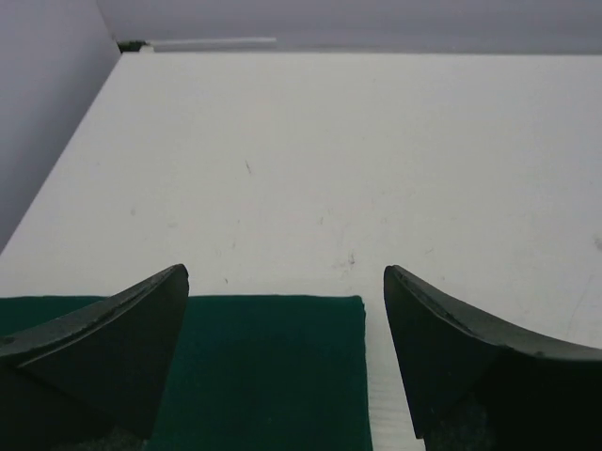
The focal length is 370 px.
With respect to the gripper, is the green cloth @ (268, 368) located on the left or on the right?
Left

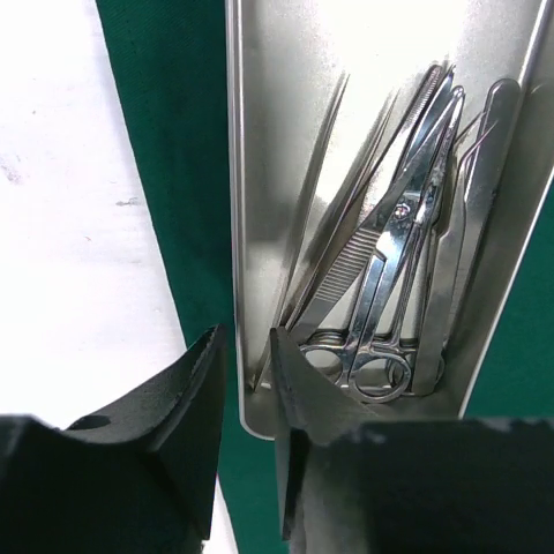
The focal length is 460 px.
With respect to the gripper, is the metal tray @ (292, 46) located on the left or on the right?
Right

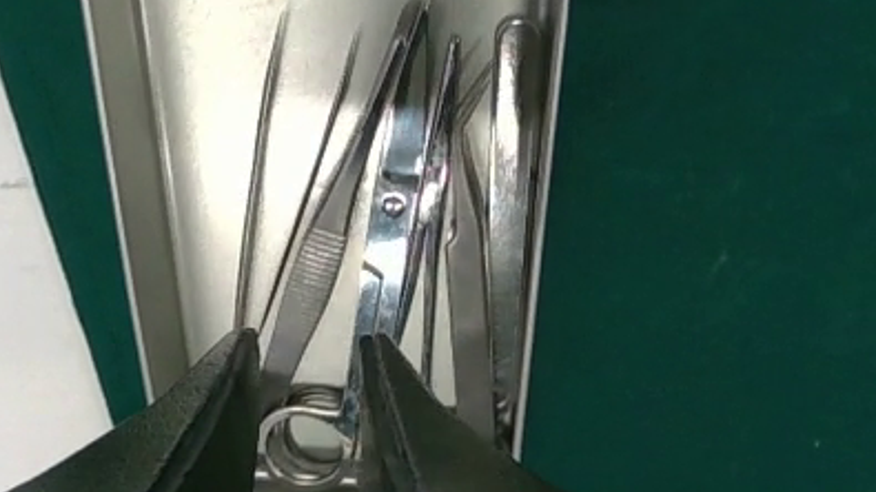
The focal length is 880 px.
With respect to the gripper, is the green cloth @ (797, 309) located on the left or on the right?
Right

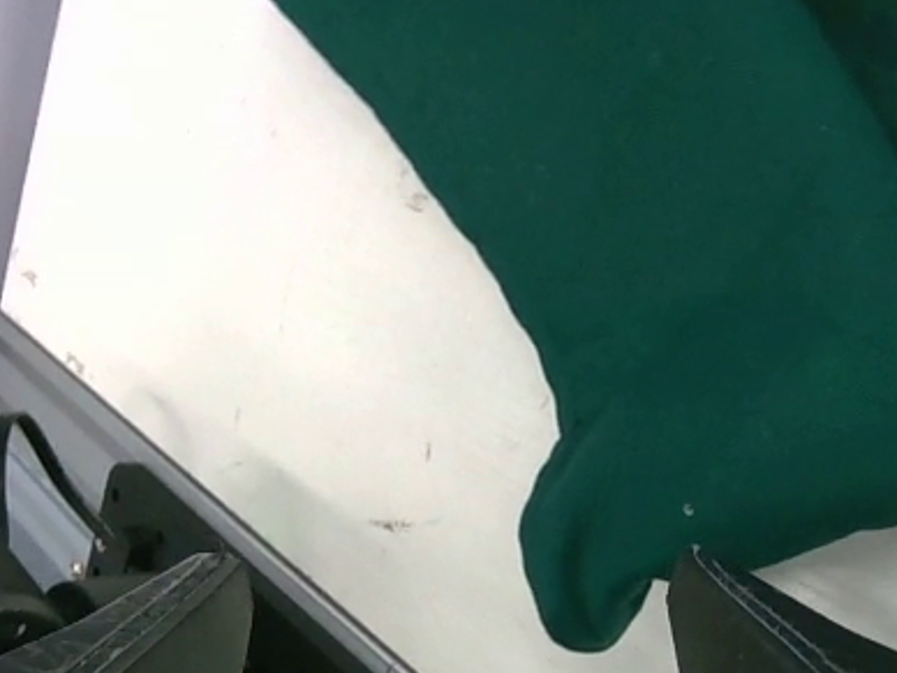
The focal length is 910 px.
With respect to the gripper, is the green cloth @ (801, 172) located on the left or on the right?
Right

